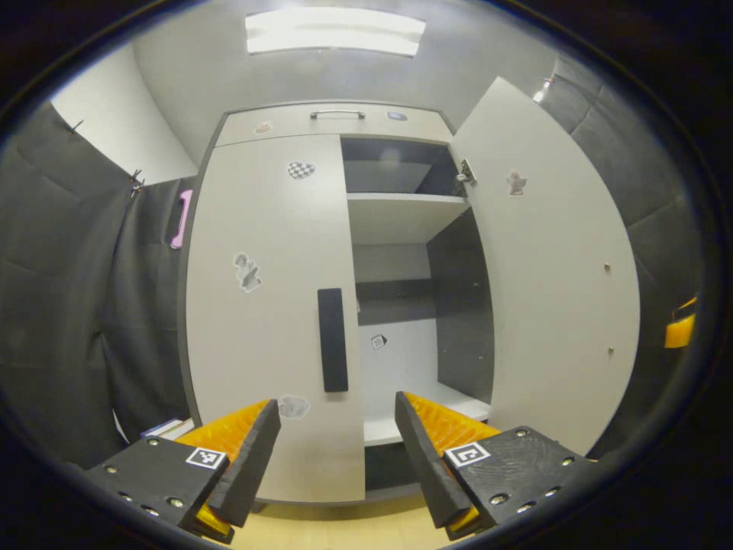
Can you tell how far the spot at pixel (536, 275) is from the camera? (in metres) 0.266 metres
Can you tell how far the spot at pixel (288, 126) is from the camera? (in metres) 0.389 metres
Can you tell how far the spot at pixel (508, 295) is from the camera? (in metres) 0.327 metres
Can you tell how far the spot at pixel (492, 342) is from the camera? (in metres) 0.365 metres
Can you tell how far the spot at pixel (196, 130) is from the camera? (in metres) 1.392 metres
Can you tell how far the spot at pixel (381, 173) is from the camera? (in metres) 0.564 metres
